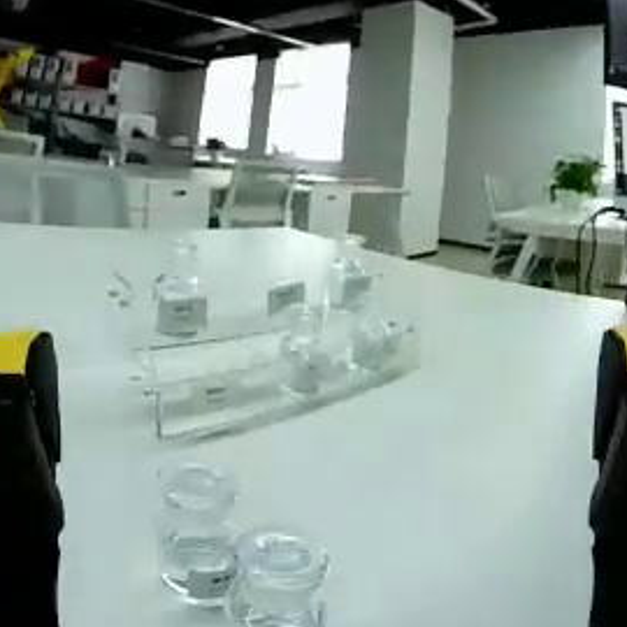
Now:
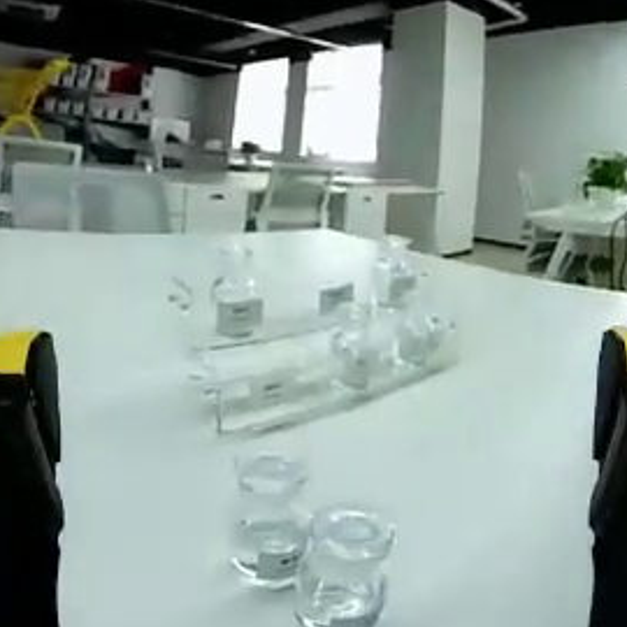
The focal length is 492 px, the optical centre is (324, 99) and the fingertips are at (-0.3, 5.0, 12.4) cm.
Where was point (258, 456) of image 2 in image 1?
[186, 468]
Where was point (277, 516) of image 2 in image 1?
[207, 533]
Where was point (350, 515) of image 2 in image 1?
[279, 539]
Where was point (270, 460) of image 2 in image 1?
[198, 474]
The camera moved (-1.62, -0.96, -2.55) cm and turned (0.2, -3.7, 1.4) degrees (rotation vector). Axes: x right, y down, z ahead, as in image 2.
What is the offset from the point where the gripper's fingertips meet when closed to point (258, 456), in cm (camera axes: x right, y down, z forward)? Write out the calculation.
Match in image 1: (186, 468)
Lens distortion: too large to triangulate
Depth by eye ~ 21.1 cm
Right of the camera ~ -3.5 cm
Down from the camera ~ 19.1 cm
Offset = (right, down, depth) - fingertips = (-3.5, 19.1, 21.1) - (-0.3, 5.0, 12.4) = (-3.2, 14.1, 8.7) cm
Would closing now pinch that exact spot? no
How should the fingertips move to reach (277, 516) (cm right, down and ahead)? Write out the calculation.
Match in image 1: (207, 533)
Lens distortion: too large to triangulate
Depth by eye ~ 18.7 cm
Right of the camera ~ -2.4 cm
Down from the camera ~ 21.8 cm
Offset = (right, down, depth) - fingertips = (-2.4, 21.8, 18.7) - (-0.3, 5.0, 12.4) = (-2.1, 16.8, 6.3) cm
Would closing now pinch that exact spot? no
